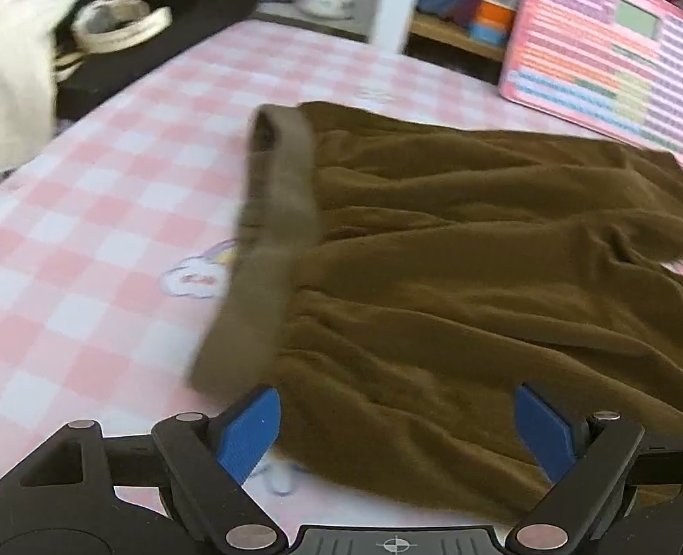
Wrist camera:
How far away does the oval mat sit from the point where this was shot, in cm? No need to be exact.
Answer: no oval mat visible
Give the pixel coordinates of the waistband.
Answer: x=278, y=226
